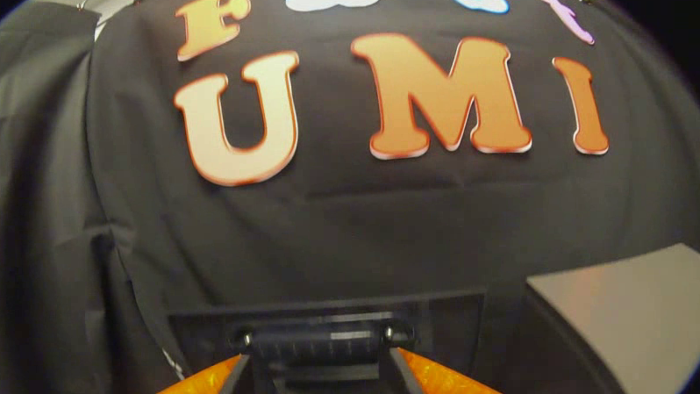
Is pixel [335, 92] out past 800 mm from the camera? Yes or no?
No.
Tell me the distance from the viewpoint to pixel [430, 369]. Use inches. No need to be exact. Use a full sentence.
From the lens, pixel [430, 369] is about 4 in away.
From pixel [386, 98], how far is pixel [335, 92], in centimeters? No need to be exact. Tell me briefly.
Straight-line distance, pixel [386, 98] to pixel [335, 92]: 11 cm.
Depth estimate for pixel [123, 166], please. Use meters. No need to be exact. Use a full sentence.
Looking through the camera, pixel [123, 166] is about 0.57 m away.
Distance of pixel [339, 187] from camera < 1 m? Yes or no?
Yes.
